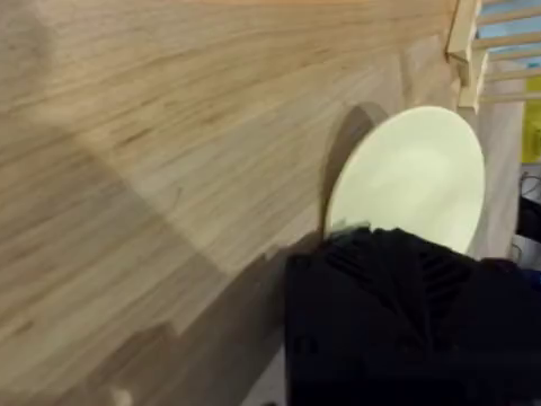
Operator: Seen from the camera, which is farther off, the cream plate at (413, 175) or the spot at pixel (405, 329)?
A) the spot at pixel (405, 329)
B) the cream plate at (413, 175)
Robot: B) the cream plate at (413, 175)
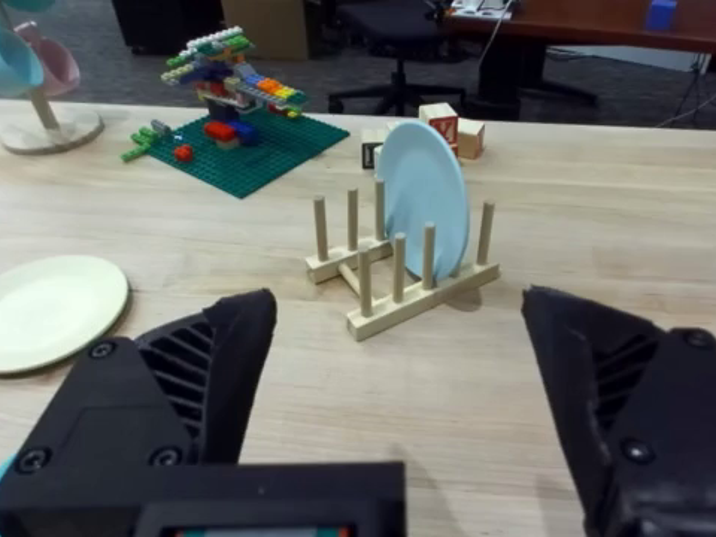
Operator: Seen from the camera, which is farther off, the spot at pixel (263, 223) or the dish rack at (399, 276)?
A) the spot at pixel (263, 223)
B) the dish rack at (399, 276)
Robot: A) the spot at pixel (263, 223)
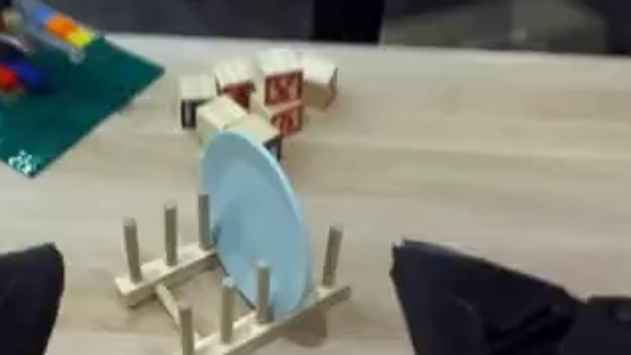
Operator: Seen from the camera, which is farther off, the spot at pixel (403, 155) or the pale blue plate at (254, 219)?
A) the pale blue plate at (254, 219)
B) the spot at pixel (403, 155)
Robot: B) the spot at pixel (403, 155)
